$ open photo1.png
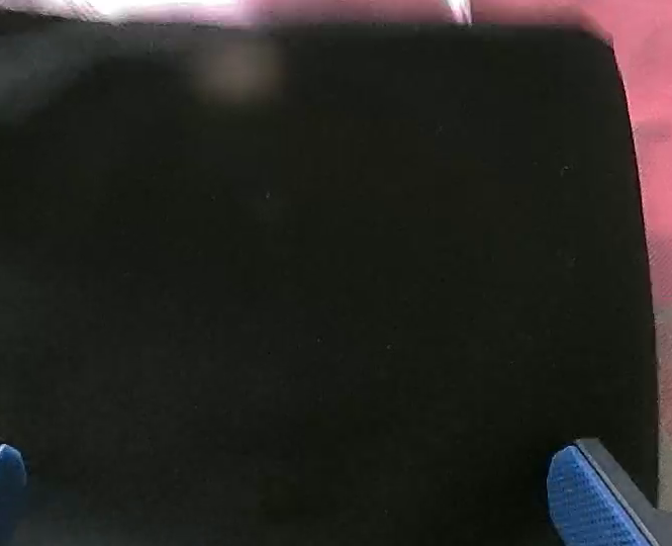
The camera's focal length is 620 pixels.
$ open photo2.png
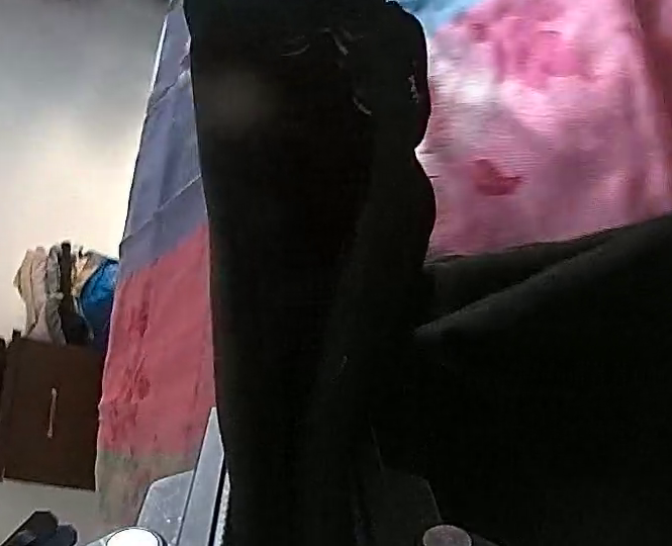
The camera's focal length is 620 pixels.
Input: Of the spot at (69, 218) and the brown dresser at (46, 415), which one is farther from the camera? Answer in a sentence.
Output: The spot at (69, 218) lies farther out.
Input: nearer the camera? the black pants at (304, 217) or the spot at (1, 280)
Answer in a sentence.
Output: The nearer one is the black pants at (304, 217).
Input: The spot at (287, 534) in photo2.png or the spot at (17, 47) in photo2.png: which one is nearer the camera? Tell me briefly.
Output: Going with the spot at (287, 534) in photo2.png.
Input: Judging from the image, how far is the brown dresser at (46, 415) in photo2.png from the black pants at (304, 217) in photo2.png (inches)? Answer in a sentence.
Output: The distance is about 76.5 inches.
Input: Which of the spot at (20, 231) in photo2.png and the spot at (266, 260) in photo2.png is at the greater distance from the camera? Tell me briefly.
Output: The spot at (20, 231) in photo2.png, I'd say.
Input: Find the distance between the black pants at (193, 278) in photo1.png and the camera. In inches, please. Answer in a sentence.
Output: That's 5.3 inches.
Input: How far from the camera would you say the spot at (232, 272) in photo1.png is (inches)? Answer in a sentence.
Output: It's about 5.3 inches away.
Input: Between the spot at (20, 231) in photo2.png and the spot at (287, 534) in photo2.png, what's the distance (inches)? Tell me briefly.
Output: Straight line: 93.5 inches.
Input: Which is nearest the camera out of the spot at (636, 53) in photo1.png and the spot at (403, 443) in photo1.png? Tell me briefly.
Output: The spot at (403, 443) in photo1.png, I think.
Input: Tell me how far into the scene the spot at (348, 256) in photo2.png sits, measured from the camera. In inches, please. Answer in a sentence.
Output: Its depth is about 3.7 inches.
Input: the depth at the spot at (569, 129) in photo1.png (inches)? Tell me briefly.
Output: Somewhere near 5.6 inches.
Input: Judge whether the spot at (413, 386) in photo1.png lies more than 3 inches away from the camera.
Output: yes
